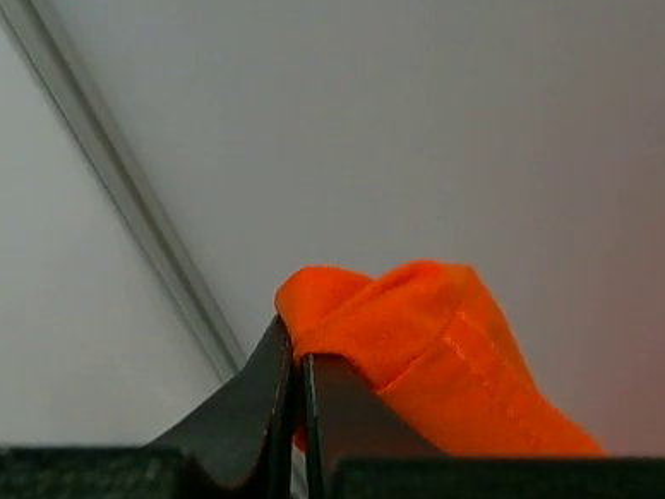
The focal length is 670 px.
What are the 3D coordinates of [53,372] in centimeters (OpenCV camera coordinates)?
(-24.6, 10.9, 58.2)

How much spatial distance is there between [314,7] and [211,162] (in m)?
0.187

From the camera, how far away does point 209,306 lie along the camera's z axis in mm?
654

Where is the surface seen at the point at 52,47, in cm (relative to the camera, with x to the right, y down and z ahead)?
(-21.8, -15.7, 51.1)

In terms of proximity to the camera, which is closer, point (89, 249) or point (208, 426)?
point (208, 426)

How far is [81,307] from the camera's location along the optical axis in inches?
23.01

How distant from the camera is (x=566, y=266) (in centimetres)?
30.7

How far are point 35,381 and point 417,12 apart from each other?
1.524 feet

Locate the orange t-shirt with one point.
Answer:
(429, 348)

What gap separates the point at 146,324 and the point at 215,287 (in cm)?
7.5

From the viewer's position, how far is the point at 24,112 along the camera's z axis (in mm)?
510

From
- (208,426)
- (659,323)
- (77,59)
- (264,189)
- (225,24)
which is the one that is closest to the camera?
(208,426)

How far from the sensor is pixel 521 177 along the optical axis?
29.4cm

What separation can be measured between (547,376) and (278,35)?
231 mm

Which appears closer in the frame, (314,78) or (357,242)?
(314,78)

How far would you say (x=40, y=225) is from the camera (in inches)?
21.29

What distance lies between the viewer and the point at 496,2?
9.99 inches

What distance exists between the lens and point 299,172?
0.415 metres
